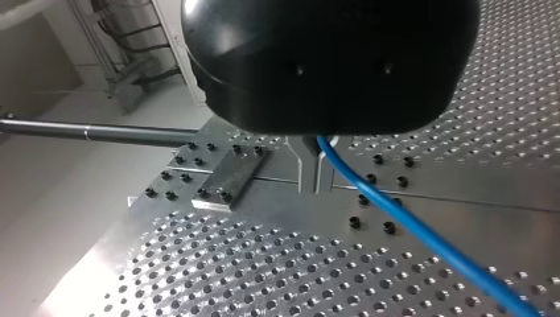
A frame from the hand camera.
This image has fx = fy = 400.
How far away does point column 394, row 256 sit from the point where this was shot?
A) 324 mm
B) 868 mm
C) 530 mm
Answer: A
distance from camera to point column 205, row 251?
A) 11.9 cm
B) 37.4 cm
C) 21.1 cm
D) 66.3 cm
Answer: B
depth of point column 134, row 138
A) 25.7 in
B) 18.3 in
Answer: A
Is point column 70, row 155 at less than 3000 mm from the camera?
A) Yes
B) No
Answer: A
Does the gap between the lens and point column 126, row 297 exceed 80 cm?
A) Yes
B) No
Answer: B
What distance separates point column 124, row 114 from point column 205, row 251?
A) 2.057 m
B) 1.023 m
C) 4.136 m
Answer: A
